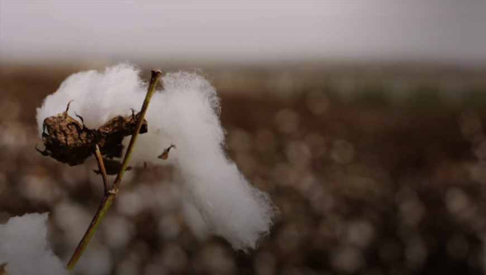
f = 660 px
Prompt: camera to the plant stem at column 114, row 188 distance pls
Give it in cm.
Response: Around 28.3 cm

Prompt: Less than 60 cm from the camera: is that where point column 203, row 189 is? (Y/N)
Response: Y

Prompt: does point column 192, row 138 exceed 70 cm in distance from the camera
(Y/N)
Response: N

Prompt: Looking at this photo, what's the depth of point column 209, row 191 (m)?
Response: Around 0.320 m

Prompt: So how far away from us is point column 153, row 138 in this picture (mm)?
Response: Around 328 mm

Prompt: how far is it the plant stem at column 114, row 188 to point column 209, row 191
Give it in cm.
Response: Around 5.4 cm

